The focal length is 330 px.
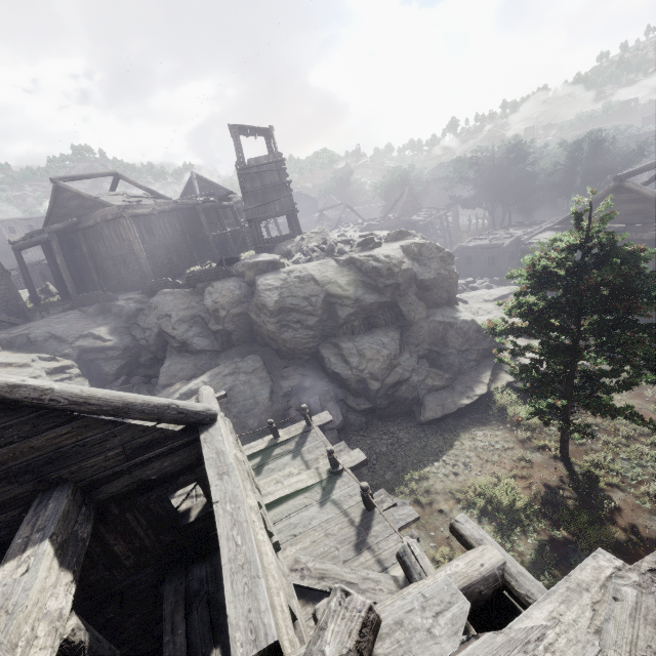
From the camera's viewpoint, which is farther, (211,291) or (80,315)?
(80,315)

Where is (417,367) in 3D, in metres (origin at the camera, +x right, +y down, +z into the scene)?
(4.03, 1.77, 14.74)

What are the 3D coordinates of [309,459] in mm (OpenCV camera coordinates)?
(-543, 3774, 9398)

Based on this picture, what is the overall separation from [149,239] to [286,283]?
555 inches

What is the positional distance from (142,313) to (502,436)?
2083cm

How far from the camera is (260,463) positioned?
9.54 metres

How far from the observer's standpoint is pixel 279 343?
632 inches

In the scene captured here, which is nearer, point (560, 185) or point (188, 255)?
point (188, 255)

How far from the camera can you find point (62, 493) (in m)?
5.21

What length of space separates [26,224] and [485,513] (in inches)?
2387

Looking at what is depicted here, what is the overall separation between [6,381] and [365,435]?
1136cm

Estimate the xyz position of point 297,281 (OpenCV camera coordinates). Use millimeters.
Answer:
(-1502, -2317, 16297)

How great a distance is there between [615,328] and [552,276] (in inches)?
85.0

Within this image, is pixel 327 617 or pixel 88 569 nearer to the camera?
pixel 327 617

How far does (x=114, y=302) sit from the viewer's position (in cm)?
2119

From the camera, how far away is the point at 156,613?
24.0 ft

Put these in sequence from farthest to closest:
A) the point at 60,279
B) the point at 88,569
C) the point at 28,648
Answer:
the point at 60,279 → the point at 88,569 → the point at 28,648

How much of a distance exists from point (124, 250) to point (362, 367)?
19840 millimetres

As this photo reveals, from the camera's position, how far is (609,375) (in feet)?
30.8

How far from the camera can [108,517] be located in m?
6.06

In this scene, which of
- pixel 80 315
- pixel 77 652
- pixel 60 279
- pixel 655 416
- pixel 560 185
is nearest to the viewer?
pixel 77 652

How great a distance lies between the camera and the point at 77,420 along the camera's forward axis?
5.32 meters

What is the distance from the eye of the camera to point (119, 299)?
21.4 meters
